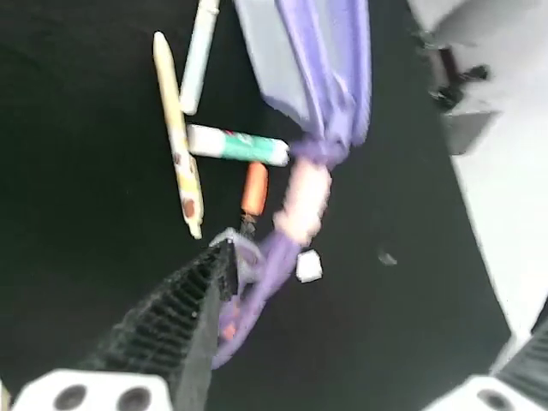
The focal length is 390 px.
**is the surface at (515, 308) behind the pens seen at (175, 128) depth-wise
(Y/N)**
Y

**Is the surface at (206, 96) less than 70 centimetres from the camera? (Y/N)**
Y

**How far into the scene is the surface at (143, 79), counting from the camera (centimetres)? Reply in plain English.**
The z-distance from the camera to the surface at (143, 79) is 27.3 centimetres.

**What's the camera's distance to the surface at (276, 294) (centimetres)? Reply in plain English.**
In camera coordinates, the surface at (276, 294) has a depth of 34.7 centimetres.

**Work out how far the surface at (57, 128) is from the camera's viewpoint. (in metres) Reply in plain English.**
The range from the camera to the surface at (57, 128) is 0.243 metres.

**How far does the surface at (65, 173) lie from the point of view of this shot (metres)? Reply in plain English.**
Relative to the camera, the surface at (65, 173) sits at a depth of 0.246 metres.

